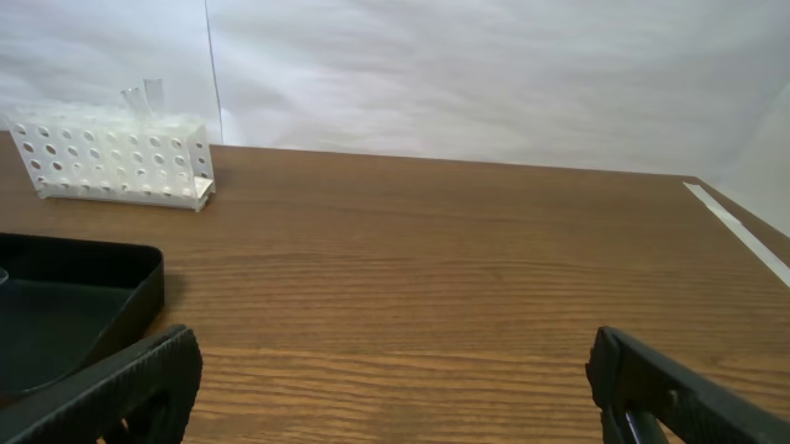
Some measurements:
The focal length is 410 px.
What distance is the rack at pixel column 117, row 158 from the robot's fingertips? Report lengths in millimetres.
444 millimetres
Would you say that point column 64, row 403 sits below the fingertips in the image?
Yes
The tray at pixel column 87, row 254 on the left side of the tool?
Yes
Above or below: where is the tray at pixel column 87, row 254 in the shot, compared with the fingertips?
Above
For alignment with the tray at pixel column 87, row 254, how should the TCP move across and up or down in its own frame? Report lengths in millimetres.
251 millimetres left, 100 millimetres down
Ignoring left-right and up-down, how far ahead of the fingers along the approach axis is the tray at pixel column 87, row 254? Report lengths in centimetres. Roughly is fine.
20 centimetres
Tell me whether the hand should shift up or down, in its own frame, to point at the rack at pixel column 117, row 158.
Down
